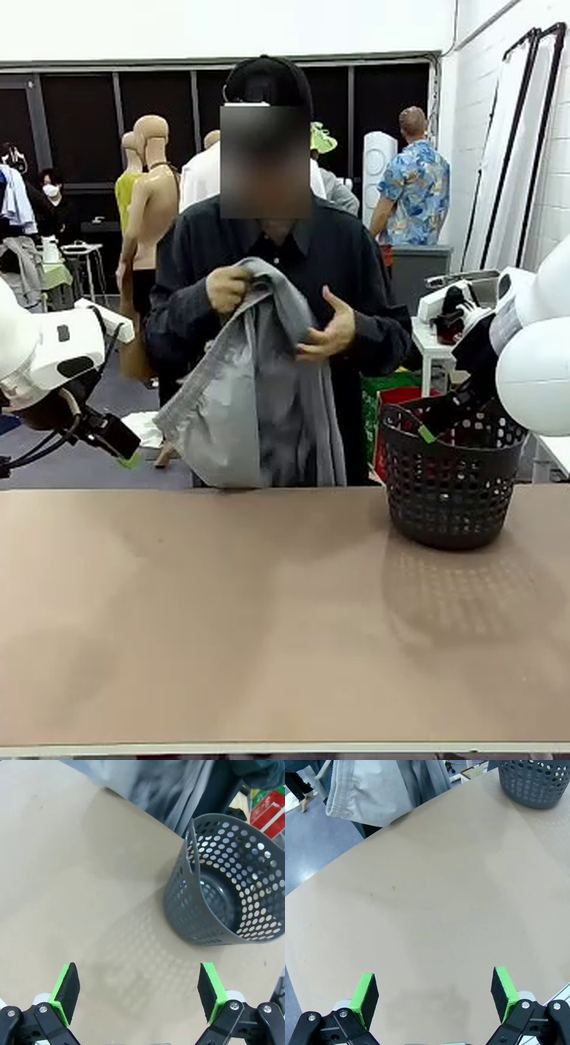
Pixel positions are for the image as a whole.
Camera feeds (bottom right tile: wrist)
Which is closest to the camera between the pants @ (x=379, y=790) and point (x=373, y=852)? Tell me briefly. Of the pants @ (x=379, y=790) and point (x=373, y=852), nearest the camera position is the pants @ (x=379, y=790).
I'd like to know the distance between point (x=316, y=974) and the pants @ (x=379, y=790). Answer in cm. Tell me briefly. Measured in 3D, the distance from point (x=316, y=974) to the pants @ (x=379, y=790) is 47.2 cm.
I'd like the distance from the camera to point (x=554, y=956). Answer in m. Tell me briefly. The range from the camera to point (x=554, y=956) is 0.385 m.
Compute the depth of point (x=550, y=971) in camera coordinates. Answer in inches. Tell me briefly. Point (x=550, y=971) is at a depth of 14.9 in.
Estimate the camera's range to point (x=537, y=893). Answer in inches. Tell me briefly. Measured from the camera, point (x=537, y=893) is 17.1 in away.
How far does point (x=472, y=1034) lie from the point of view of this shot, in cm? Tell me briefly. From where the picture was taken, point (x=472, y=1034) is about 36.4 cm away.
